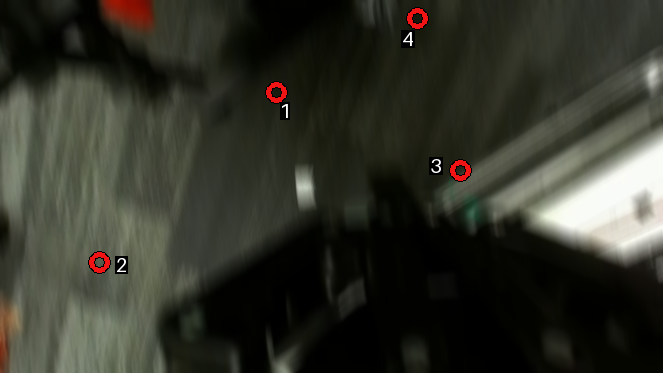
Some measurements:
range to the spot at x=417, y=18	1.023 m
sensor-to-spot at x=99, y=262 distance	1.195 m
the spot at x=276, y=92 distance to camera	1.066 m
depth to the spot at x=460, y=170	1.084 m
